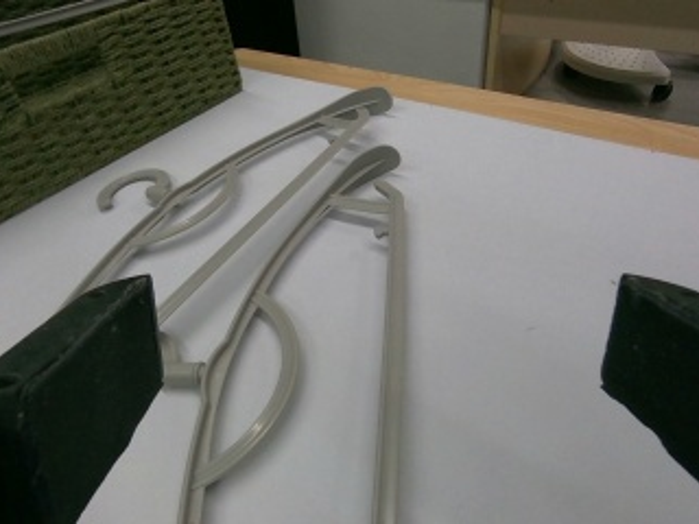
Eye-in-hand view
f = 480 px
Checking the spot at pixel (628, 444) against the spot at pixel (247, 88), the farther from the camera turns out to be the spot at pixel (247, 88).
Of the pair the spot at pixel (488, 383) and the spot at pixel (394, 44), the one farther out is the spot at pixel (394, 44).
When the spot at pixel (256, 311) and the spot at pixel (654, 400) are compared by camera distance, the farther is the spot at pixel (256, 311).
